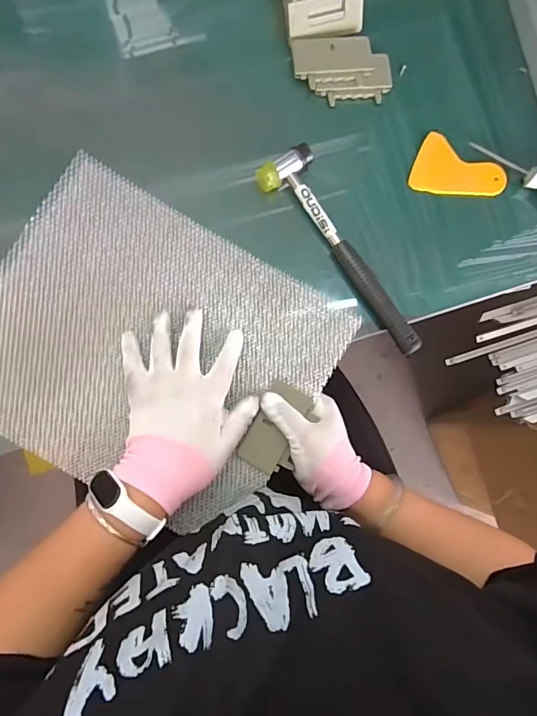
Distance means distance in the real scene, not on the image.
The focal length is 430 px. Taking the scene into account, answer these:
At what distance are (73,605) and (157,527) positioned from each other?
8.2cm

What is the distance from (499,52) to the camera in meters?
0.54

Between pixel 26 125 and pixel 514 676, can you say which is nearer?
pixel 514 676

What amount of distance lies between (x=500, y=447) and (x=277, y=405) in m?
0.51

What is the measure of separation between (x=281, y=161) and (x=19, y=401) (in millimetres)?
356

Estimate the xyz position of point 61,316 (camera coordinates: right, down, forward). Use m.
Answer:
(-0.212, -0.043, 0.444)

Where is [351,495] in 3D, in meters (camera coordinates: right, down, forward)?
(0.077, 0.127, 0.398)

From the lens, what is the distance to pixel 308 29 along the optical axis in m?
0.47

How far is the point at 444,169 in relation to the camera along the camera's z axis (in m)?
0.48

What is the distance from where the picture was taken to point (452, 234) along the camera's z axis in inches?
27.09

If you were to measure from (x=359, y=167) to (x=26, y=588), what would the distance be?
0.95 meters

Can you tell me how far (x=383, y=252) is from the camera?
947mm

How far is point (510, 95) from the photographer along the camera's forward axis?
539mm

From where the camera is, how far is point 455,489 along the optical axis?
1.14m

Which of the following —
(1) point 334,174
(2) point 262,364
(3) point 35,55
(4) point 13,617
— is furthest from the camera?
(1) point 334,174

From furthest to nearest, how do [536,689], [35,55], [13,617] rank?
1. [35,55]
2. [13,617]
3. [536,689]

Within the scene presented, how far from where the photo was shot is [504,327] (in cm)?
65.9

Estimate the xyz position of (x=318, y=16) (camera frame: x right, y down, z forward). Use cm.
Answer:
(5.3, -36.4, 46.1)

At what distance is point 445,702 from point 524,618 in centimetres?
6.9

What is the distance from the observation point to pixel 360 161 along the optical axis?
952 mm

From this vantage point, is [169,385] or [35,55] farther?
[35,55]

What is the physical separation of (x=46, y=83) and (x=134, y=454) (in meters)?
0.54

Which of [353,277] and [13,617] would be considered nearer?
[13,617]
